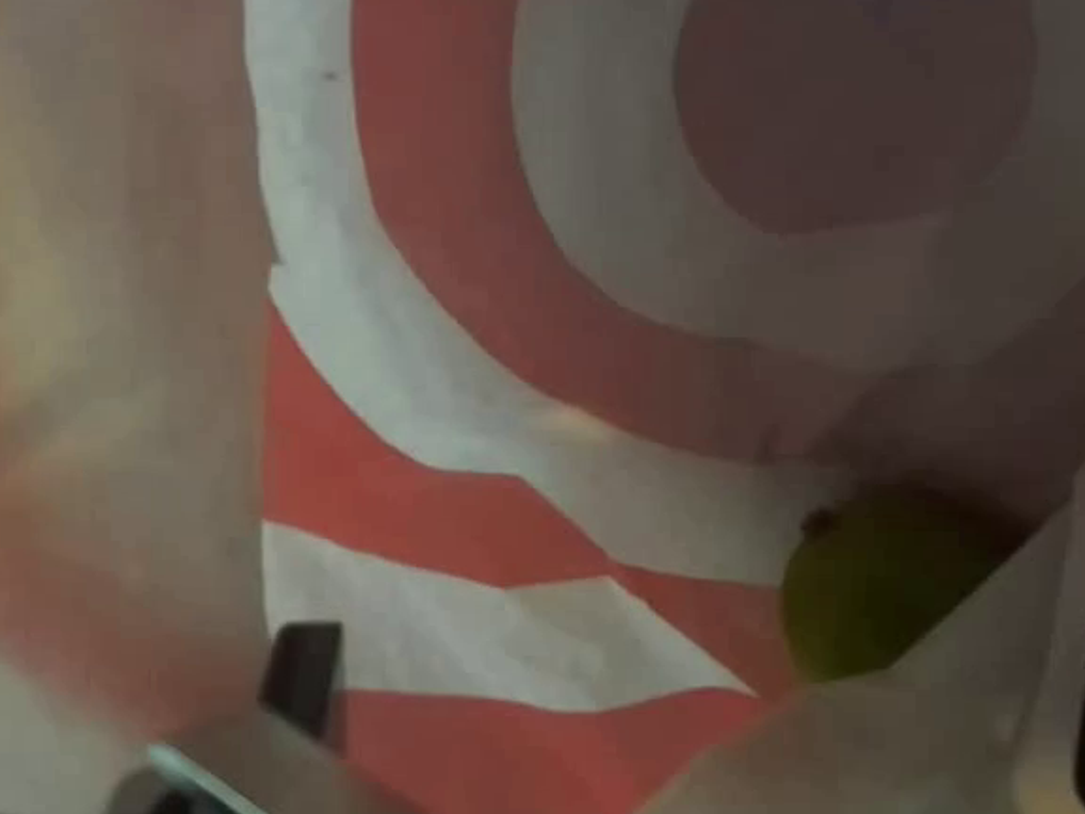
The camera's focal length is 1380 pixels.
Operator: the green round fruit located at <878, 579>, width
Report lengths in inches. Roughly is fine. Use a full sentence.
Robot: The green round fruit located at <878, 579> is approximately 1 in in width.
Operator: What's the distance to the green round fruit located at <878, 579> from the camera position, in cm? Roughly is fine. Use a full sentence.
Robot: The camera is separated from the green round fruit located at <878, 579> by 22 cm.
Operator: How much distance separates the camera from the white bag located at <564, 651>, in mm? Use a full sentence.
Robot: The camera is separated from the white bag located at <564, 651> by 257 mm.
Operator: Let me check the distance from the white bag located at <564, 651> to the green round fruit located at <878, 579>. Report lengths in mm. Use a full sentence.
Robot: The distance separating the white bag located at <564, 651> and the green round fruit located at <878, 579> is roughly 64 mm.
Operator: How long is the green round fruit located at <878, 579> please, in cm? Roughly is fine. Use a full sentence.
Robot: The overall length of the green round fruit located at <878, 579> works out to 4 cm.
